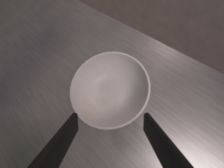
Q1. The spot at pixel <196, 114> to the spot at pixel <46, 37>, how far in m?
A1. 0.406 m

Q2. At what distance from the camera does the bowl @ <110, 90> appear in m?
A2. 0.231 m

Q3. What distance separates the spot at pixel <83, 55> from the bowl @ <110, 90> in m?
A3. 0.120 m

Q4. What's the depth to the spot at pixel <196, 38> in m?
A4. 0.564 m

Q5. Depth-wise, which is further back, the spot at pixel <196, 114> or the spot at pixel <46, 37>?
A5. the spot at pixel <46, 37>

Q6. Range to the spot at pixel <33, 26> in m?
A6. 0.359 m

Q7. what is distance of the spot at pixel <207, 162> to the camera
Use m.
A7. 0.168 m

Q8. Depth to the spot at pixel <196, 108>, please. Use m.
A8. 0.196 m

